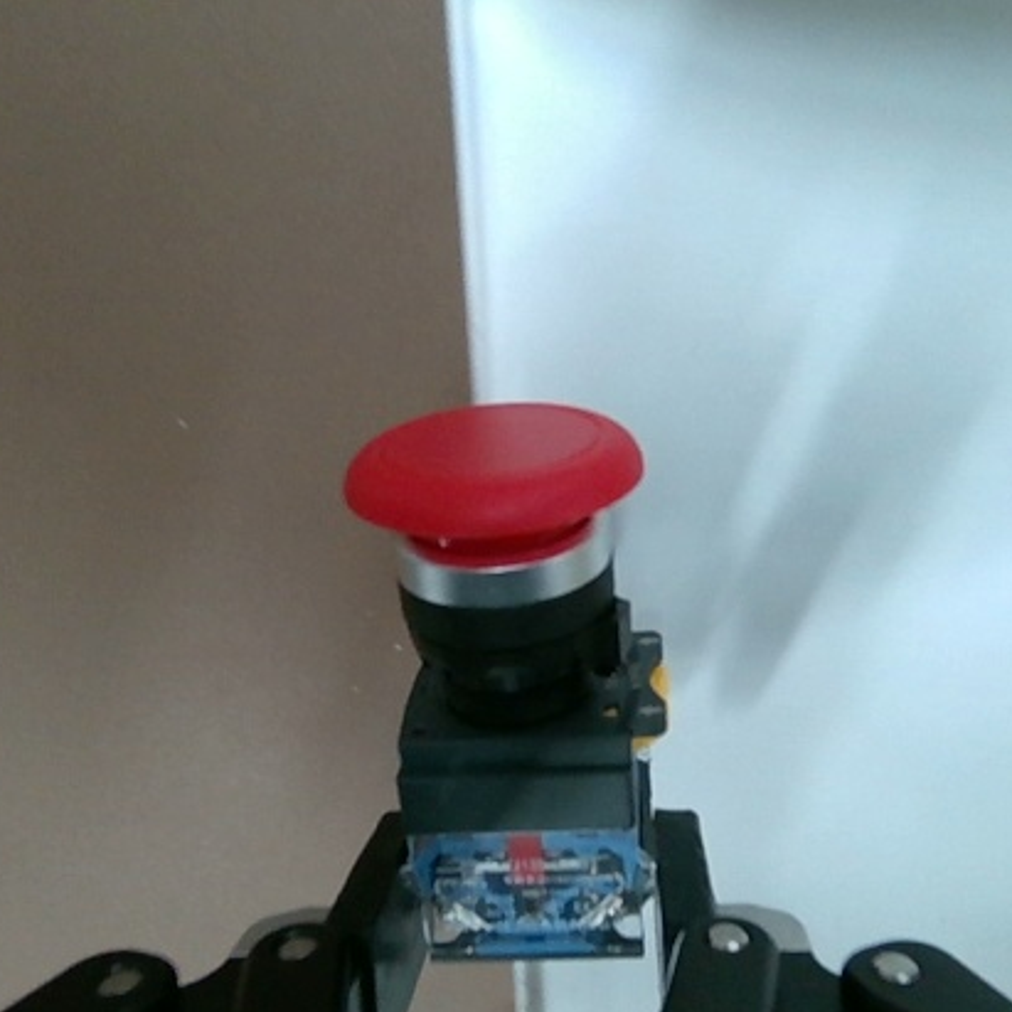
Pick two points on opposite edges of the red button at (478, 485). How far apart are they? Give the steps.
Physical size ≈ 3.9 cm
Opposite edges: (345, 485), (634, 485)
Apparent size = 634 - 345 = 289 px
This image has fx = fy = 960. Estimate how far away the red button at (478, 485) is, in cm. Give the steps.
Depth = focal length × physical size / apparent size = 960 × 3.9 / 289 = 13.0 cm
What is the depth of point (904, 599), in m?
0.24
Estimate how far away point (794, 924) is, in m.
0.14
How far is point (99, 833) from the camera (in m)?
0.29
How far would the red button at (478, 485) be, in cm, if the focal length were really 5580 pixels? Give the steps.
Depth = focal length × physical size / apparent size = 5580 × 3.9 / 289 = 75.3 cm
